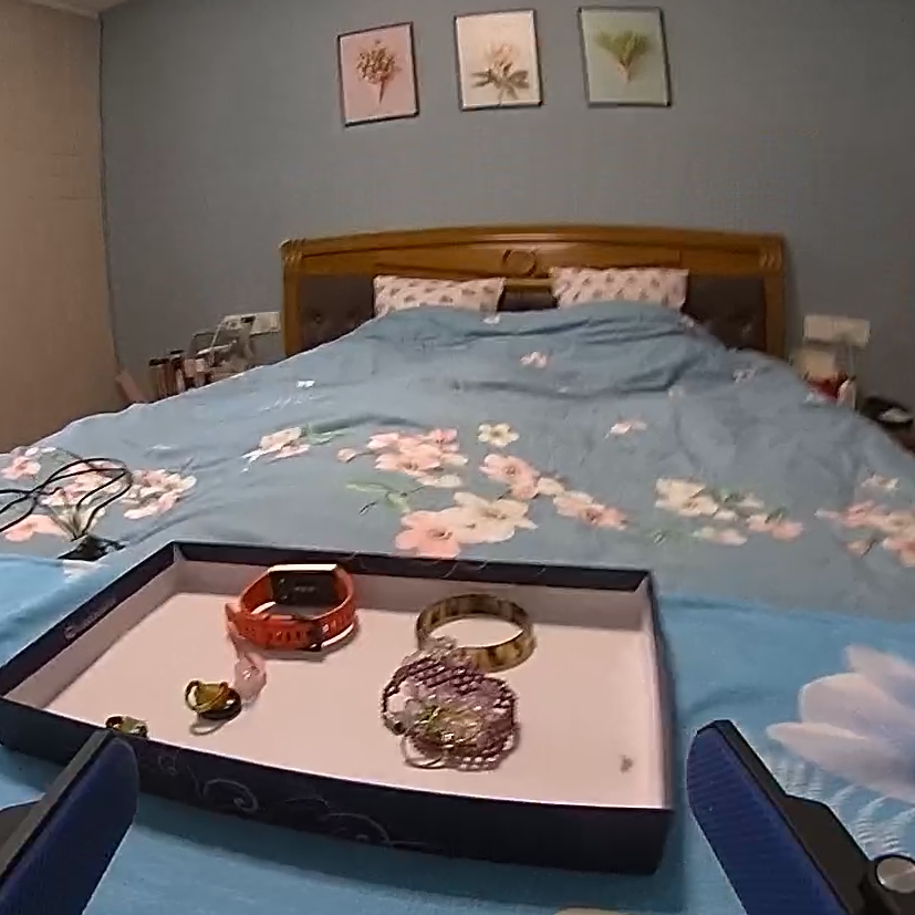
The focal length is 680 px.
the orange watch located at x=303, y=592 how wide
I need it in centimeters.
7.3 centimeters.
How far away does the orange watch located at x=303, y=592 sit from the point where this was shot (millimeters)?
399 millimeters.
